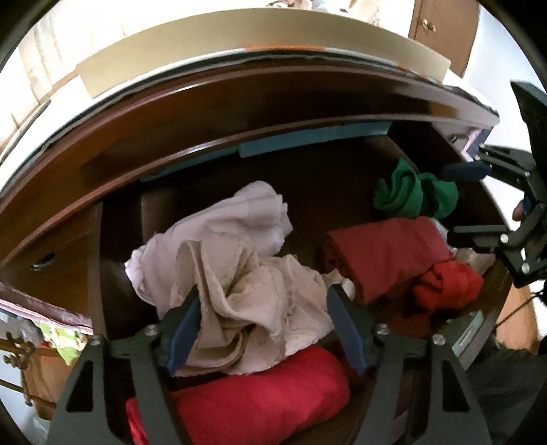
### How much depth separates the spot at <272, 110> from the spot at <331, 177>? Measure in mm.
110mm

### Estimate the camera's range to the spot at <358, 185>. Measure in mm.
206mm

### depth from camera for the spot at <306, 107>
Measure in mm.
105mm

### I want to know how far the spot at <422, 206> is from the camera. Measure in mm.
177mm

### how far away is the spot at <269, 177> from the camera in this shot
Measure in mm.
208mm

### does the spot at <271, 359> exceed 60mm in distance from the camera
yes

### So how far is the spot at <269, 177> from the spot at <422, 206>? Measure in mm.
168mm

